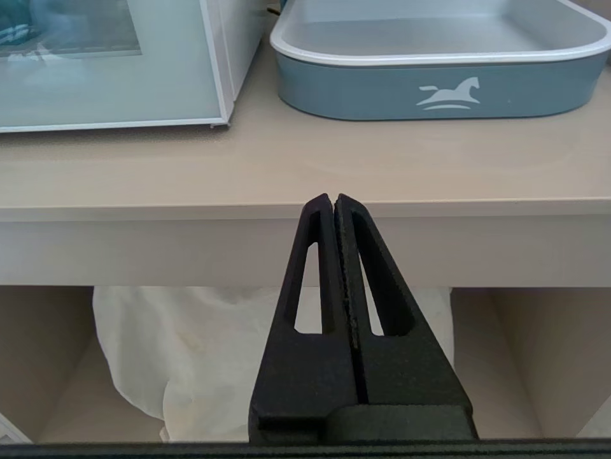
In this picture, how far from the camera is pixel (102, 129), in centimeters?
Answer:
about 40.7 cm
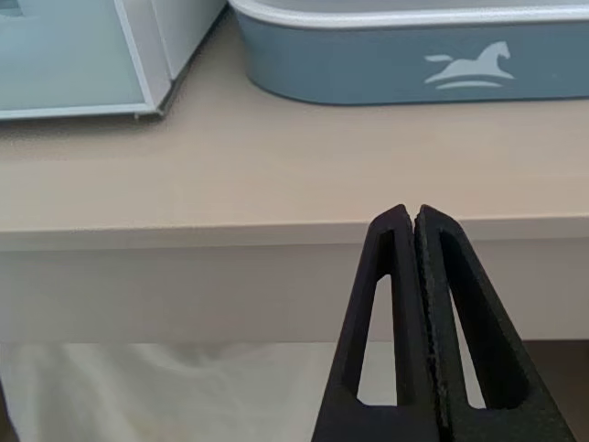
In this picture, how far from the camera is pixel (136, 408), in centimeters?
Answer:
about 60.0 cm
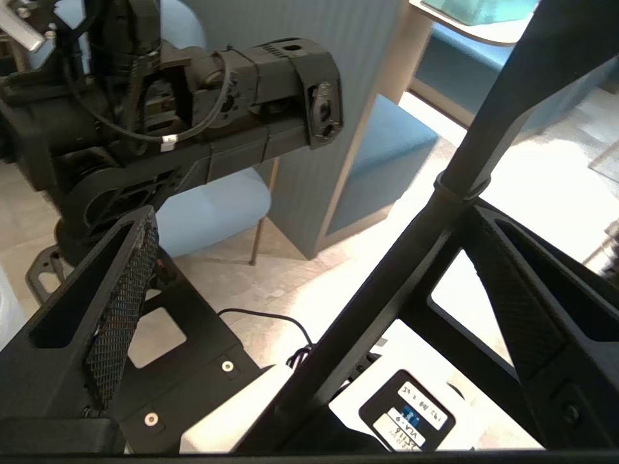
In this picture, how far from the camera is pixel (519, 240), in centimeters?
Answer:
about 11.1 cm
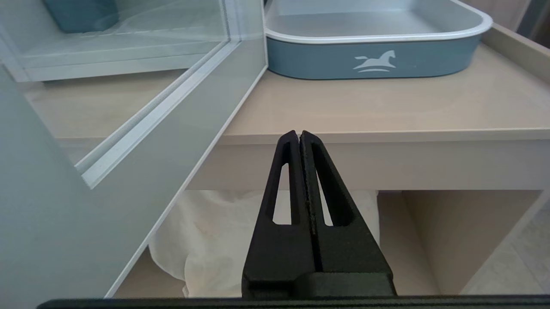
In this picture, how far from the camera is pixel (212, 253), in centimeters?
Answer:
about 63.1 cm
